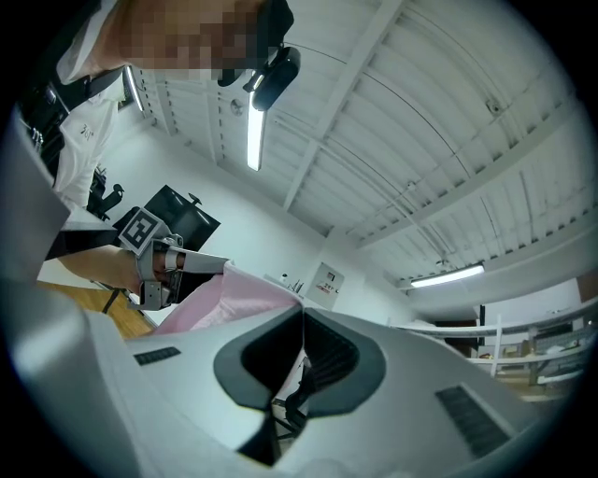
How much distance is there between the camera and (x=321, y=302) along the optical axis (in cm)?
189.4

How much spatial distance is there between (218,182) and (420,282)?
3820 millimetres

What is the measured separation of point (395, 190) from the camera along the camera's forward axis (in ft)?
4.677

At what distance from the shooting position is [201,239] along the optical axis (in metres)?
1.408

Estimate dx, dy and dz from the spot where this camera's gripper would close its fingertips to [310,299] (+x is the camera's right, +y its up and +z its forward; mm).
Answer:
(156, -824, 1763)

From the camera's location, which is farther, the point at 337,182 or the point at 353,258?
the point at 353,258

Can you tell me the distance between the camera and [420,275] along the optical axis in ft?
7.520

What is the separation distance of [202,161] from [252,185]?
1221 millimetres

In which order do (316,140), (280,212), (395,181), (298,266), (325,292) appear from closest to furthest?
(316,140)
(395,181)
(325,292)
(298,266)
(280,212)

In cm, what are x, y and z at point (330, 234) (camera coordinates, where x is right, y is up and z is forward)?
(52.2, 3.2, 239.1)

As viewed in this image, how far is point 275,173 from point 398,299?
11.800 ft

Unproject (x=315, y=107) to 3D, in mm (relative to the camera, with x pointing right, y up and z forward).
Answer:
(153, 1292, 1114)

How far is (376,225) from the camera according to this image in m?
1.995

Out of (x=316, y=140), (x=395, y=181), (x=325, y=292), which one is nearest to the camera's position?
(x=316, y=140)

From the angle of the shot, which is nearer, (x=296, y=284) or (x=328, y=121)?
(x=328, y=121)

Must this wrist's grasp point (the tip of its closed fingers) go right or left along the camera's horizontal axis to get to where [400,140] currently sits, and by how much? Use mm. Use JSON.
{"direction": "right", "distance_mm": 945}

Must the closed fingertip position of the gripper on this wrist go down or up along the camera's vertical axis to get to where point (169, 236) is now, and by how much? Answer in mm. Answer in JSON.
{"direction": "up", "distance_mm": 53}

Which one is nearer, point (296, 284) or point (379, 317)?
point (296, 284)

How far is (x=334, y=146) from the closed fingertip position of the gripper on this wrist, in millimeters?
1706

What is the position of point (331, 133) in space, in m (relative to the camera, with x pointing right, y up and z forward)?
(0.333, 1.099, 1.292)

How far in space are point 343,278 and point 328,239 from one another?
0.687m

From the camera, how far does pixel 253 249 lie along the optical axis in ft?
6.776

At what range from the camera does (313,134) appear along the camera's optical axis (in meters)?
1.234

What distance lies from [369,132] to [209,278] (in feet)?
5.307

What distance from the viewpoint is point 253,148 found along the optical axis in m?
1.429

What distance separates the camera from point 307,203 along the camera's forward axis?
93.98 inches

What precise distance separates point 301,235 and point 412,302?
10.133 feet
